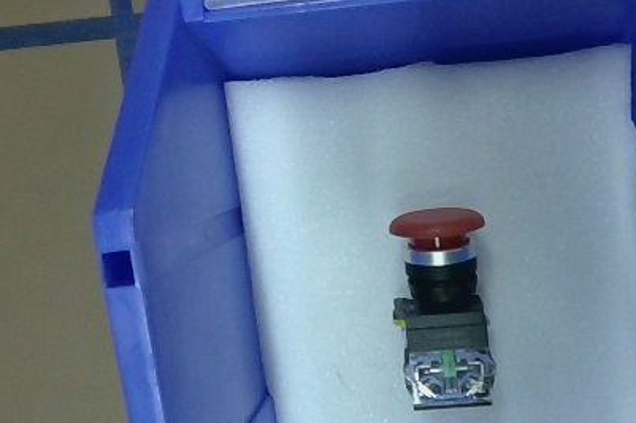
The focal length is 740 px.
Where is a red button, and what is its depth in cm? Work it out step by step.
Location: (440, 227)
Edge pixels: (389, 228), (478, 228)
Size in pixels = 478 - 389 = 89 px
Actual size ≈ 3.5 cm
Distance from the camera = focal length * actual size / size in pixels = 740 * 3.5 / 89 = 29.1 cm
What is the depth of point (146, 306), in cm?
21.4
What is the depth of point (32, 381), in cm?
35.7
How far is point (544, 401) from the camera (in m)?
0.33
